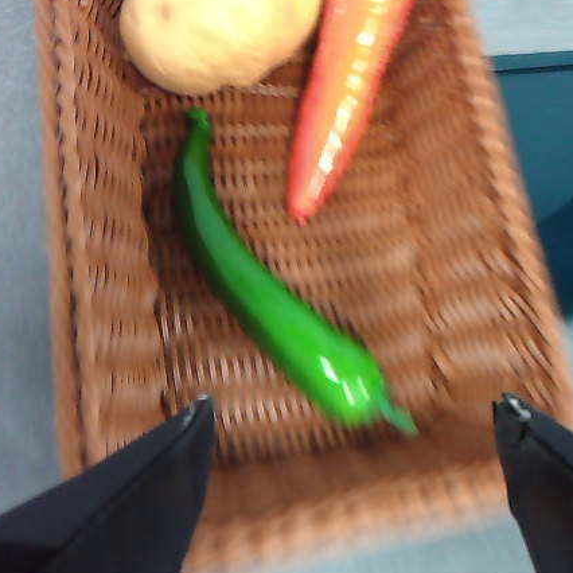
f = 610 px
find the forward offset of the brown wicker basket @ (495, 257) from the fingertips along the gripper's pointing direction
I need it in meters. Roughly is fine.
0.16 m.
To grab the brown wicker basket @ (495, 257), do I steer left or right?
Right.
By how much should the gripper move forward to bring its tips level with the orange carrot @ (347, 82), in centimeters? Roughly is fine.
20 cm.
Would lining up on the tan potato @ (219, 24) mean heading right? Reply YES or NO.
NO.
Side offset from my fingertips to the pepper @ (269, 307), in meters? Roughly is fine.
Left 0.04 m.
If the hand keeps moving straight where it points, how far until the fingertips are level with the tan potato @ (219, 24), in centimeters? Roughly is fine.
19 cm.
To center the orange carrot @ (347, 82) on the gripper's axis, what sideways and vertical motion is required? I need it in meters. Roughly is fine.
Left 0.01 m, up 0.06 m.
